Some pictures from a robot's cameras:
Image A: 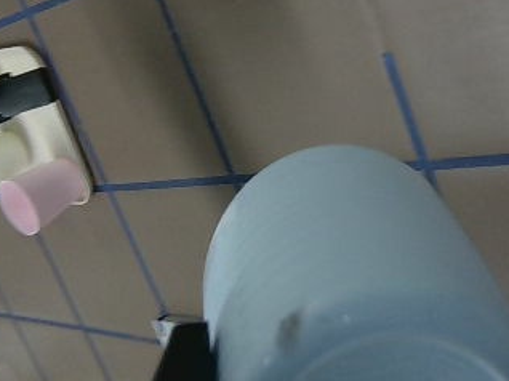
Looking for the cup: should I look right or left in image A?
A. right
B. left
B
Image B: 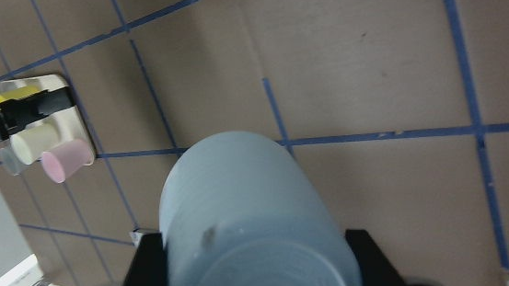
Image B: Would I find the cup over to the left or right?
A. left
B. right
A
